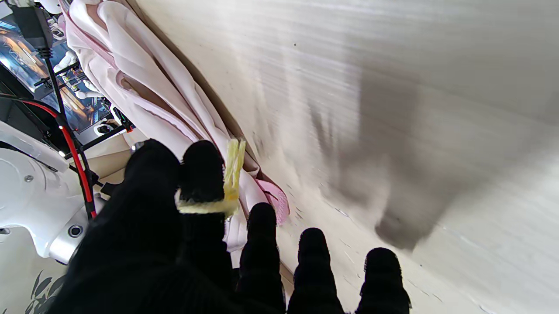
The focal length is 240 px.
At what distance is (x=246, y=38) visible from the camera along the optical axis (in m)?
0.14

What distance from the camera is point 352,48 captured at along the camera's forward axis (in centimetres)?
9.1

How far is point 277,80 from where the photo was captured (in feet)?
0.47

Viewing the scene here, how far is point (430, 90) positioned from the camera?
0.256ft

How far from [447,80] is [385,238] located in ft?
0.38

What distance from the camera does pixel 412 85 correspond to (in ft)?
0.27

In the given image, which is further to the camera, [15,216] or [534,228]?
[15,216]

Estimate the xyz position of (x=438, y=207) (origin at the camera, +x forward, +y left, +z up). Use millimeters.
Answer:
(105, -76, -20)

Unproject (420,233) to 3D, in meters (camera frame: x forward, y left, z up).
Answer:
(0.125, -0.081, -0.038)

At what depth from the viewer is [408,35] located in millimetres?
73

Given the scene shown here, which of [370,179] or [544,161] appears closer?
[544,161]

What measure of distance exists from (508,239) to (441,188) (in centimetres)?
2.8

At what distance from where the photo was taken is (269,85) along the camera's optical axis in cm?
15.4

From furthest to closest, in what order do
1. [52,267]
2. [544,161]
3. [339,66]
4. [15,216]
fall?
[52,267] > [15,216] > [339,66] > [544,161]

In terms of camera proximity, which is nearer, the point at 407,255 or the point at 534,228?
the point at 534,228

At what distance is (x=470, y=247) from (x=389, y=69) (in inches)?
3.42

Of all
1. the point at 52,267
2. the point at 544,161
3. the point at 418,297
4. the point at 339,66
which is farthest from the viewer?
the point at 52,267

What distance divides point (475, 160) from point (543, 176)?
1.6cm

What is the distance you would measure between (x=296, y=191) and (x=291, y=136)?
7.8 centimetres

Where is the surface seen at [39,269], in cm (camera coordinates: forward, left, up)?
(62.4, 60.9, -28.8)

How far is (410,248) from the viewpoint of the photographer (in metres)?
0.14

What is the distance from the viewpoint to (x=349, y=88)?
0.341 ft
